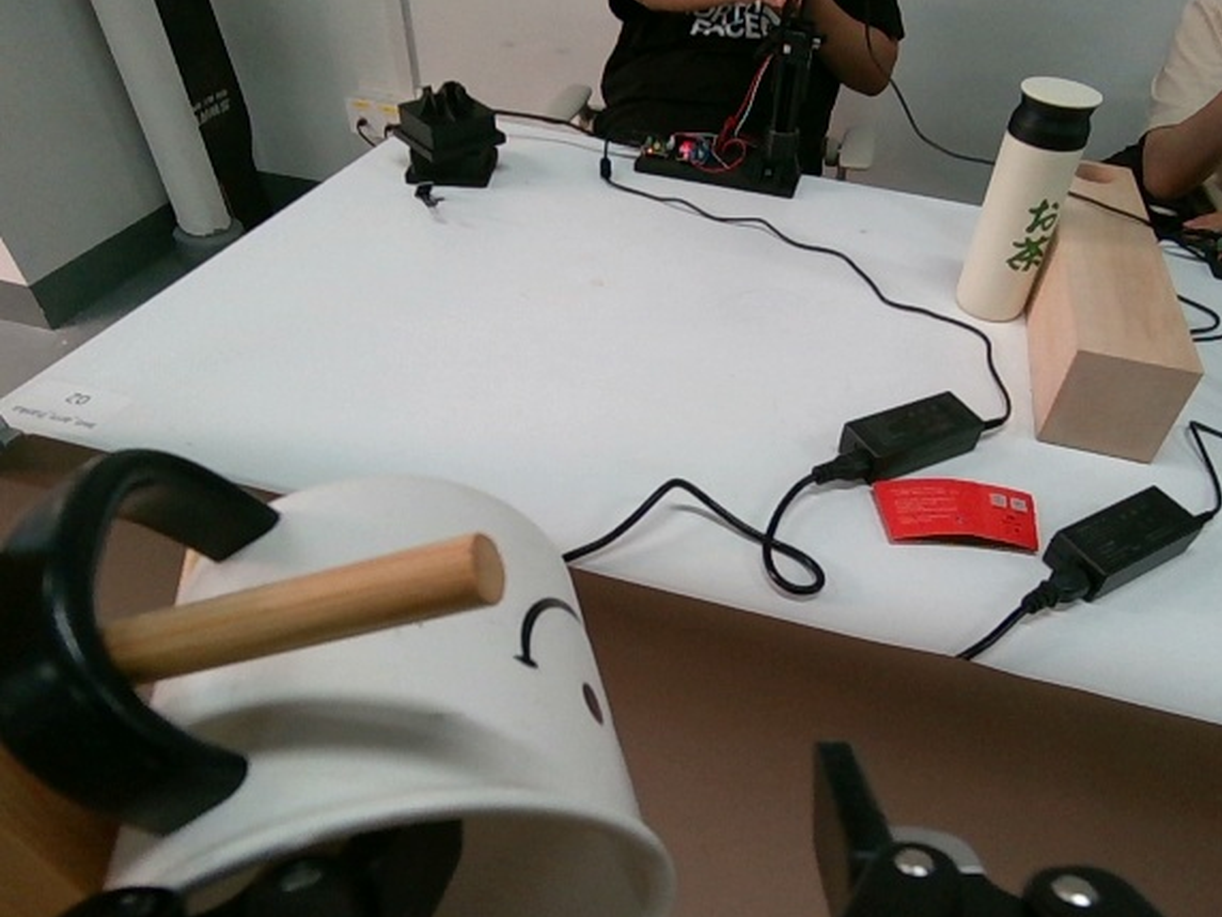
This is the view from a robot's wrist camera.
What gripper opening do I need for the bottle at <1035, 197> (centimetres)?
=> 6.6 centimetres
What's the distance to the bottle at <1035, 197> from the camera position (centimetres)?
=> 73.4 centimetres
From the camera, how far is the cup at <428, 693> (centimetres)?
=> 13.6 centimetres
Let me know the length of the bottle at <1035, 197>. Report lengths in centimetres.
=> 22.0 centimetres
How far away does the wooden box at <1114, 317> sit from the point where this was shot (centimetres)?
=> 65.9 centimetres
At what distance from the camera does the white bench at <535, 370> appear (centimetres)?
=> 69.9 centimetres
